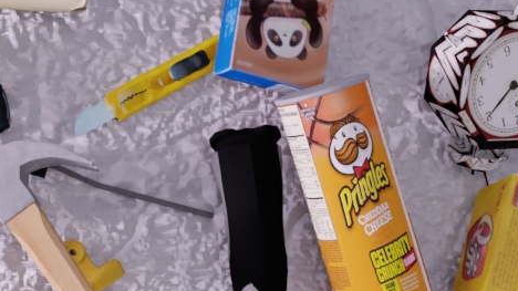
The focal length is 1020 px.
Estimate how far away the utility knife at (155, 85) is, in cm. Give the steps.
Edges: (74, 127), (216, 51)
Real size across the line of sight ≈ 13.2 cm
Size in the image = sqrt((216 - 74)^2 + (127 - 51)^2) = 161 px
Depth = focal length * real size / size in the image = 1020 * 13.2 / 161 = 83.6 cm
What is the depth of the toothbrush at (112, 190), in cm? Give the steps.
Edges: (35, 169), (213, 212)
Real size across the line of sight ≈ 14.5 cm
Size in the image = sqrt((213 - 35)^2 + (212 - 169)^2) = 183 px
Depth = focal length * real size / size in the image = 1020 * 14.5 / 183 = 80.8 cm
